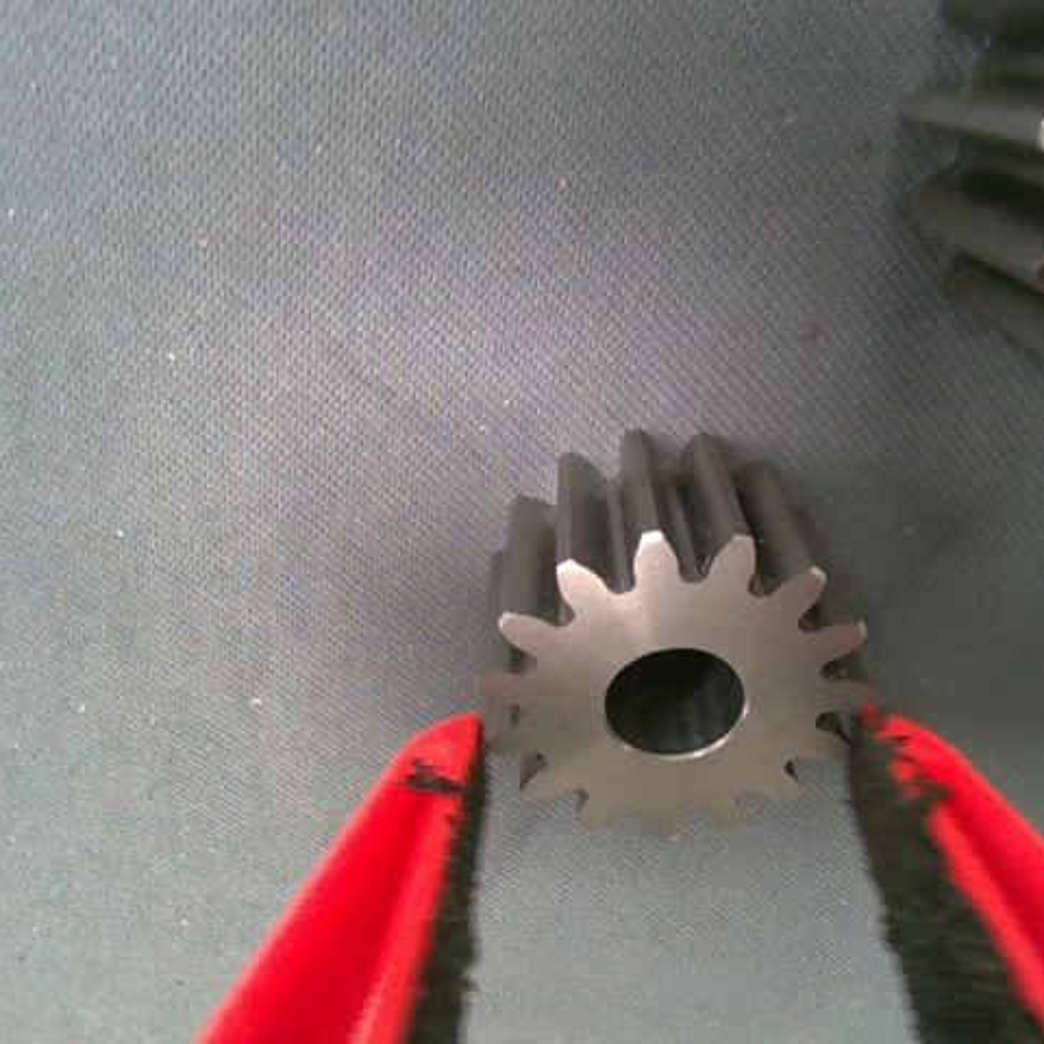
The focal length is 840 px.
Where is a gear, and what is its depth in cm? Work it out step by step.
Position in the image: (655, 684)
Endpoints: (669, 832), (681, 460)
Apparent size = sqrt((681 - 669)**2 + (832 - 460)**2) = 372 px
True size ~ 4.2 cm
Distance = focal length * true size / apparent size = 840 * 4.2 / 372 = 9.5 cm
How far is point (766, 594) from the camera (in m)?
0.080
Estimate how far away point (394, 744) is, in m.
0.122
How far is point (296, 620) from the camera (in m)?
0.111
